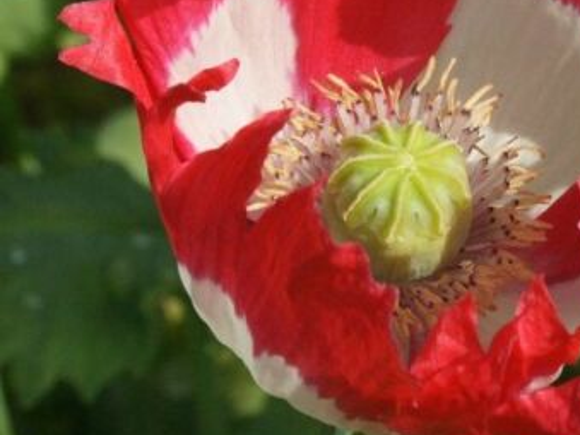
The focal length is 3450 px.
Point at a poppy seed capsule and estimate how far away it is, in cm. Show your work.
Pixel: (401, 199)
Opposite edges: (372, 129), (430, 273)
Span in pixels = sqrt((430 - 372)^2 + (273 - 129)^2) = 155 px
Physical span: about 1.8 cm
Distance from the camera = focal length * physical span / span in pixels = 3450 * 1.8 / 155 = 40.1 cm
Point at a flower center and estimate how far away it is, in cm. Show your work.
Pixel: (414, 190)
Opposite edges: (288, 101), (531, 276)
Span in pixels = sqrt((531 - 288)^2 + (276 - 101)^2) = 299 px
Physical span: about 3.5 cm
Distance from the camera = focal length * physical span / span in pixels = 3450 * 3.5 / 299 = 40.4 cm
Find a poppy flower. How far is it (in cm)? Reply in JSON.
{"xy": [423, 129], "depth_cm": 40.9}
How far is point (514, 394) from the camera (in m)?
0.35
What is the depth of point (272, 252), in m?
0.36
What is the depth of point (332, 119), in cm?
42.1
